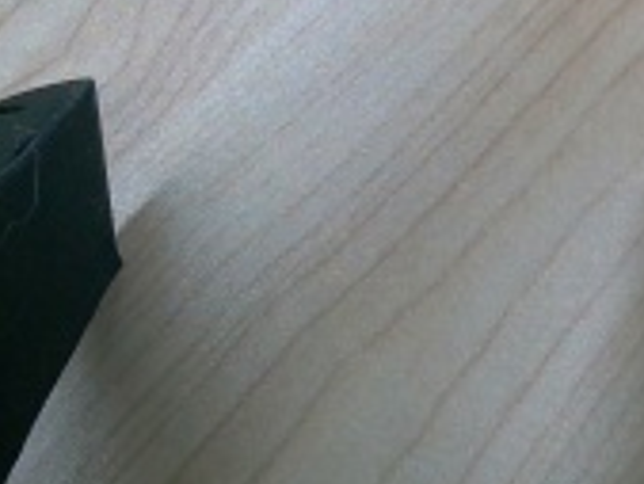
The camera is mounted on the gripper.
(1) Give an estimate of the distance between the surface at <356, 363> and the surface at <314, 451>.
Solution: 1.1 centimeters
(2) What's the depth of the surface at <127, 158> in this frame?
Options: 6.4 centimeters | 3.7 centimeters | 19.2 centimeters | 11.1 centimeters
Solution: 11.1 centimeters
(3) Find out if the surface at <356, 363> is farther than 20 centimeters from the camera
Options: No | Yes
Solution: No
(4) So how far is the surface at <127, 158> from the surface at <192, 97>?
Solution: 1.2 centimeters
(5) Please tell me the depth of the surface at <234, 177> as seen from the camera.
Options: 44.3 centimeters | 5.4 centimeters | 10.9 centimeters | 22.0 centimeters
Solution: 10.9 centimeters
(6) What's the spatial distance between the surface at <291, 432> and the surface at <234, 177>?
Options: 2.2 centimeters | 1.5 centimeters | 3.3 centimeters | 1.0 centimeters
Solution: 3.3 centimeters
